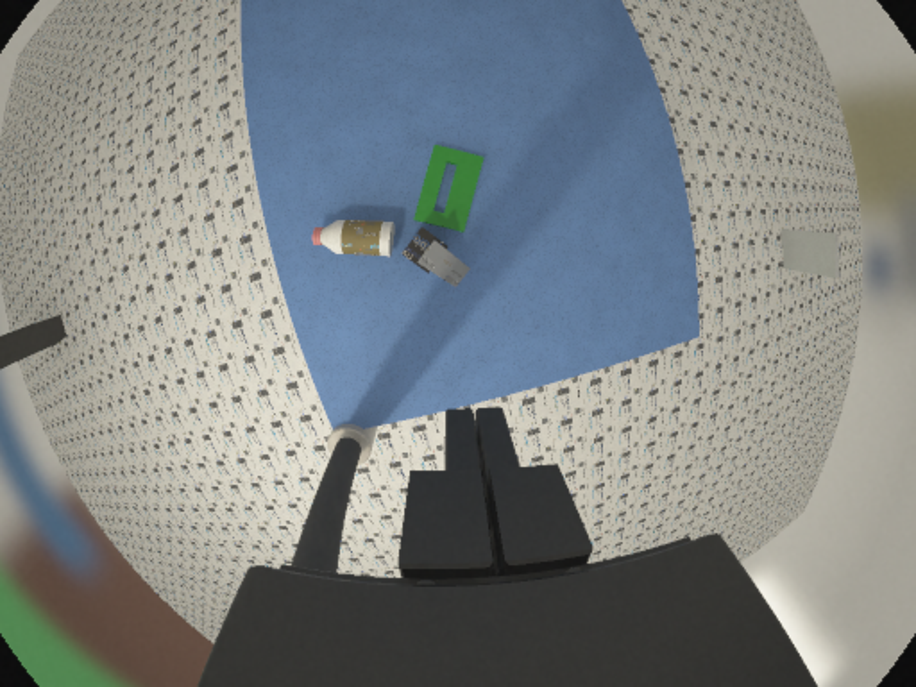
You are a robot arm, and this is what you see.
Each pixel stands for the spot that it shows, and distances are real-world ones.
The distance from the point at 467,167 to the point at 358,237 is 209 mm.
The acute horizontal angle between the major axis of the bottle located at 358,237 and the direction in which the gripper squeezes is 7 deg.
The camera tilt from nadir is 17 deg.
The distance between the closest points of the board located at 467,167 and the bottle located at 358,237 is 32 mm.
